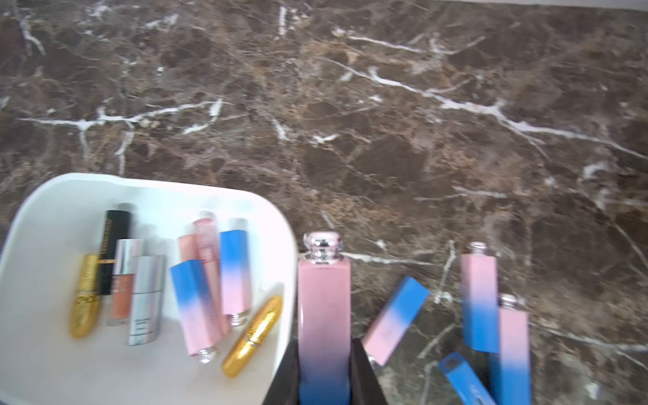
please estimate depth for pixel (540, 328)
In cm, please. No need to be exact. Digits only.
19

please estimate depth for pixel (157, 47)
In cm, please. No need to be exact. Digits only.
29

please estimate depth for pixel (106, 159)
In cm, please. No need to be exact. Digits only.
27

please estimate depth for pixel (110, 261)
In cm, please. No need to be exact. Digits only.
23

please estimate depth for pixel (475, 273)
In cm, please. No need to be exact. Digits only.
19

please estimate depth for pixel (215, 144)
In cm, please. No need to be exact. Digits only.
26

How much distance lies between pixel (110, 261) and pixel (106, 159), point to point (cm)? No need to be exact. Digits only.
12

